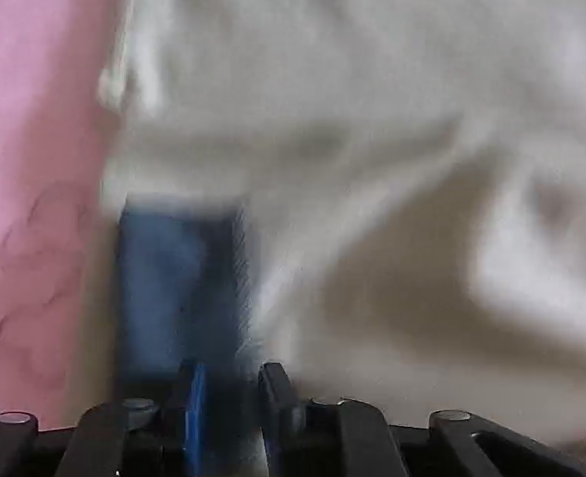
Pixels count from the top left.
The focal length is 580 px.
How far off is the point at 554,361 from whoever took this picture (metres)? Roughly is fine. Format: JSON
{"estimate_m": 0.17}
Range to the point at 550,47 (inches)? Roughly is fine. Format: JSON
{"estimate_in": 10}
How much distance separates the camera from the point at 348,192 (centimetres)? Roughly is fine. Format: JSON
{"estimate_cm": 20}
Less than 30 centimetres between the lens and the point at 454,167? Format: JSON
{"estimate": true}
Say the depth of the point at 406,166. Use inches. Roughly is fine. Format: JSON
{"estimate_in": 8}
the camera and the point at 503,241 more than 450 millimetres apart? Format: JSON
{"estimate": false}
